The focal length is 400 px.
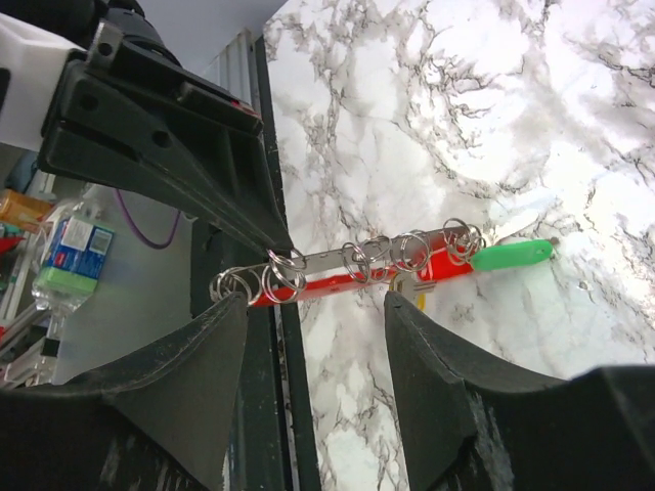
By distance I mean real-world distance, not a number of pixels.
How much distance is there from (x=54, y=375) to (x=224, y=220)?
0.66m

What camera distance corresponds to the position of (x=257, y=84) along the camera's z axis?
58.1cm

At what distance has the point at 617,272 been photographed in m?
0.22

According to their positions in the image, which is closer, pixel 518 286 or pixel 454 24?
pixel 518 286

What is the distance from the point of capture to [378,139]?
1.250 ft

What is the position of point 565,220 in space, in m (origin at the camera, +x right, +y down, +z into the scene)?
(0.147, -0.017, 0.250)

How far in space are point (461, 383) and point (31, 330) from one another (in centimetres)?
98.8

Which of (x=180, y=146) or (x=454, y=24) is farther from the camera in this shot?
(x=454, y=24)

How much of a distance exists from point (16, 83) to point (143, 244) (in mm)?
477

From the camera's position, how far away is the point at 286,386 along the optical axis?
353mm

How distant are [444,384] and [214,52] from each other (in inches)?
30.33

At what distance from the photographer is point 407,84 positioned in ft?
1.25

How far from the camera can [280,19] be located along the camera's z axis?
1.993 ft

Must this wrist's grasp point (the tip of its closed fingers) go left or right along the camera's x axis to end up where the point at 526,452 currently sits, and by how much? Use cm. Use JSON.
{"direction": "right", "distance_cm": 3.0}

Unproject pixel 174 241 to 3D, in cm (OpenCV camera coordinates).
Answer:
(-21.9, -0.8, 56.3)

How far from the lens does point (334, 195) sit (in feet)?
1.29

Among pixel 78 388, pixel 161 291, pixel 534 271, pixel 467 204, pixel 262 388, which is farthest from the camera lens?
pixel 161 291

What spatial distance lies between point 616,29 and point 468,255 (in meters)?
0.20

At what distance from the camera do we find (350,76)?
1.458 ft

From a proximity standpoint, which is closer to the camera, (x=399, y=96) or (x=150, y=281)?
(x=399, y=96)

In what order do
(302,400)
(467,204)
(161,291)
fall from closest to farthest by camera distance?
(467,204) < (302,400) < (161,291)

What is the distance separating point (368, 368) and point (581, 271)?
0.514 ft

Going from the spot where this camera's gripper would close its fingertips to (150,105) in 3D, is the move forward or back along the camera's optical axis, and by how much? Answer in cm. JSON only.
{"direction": "forward", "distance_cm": 4.8}

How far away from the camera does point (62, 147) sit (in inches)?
7.28

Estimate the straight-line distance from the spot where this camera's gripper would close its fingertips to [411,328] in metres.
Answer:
0.05

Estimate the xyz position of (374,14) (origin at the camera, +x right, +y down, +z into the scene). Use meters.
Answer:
(0.050, -0.267, 0.457)

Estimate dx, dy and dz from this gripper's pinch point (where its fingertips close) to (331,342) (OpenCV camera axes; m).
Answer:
(0.007, 0.058, 0.183)
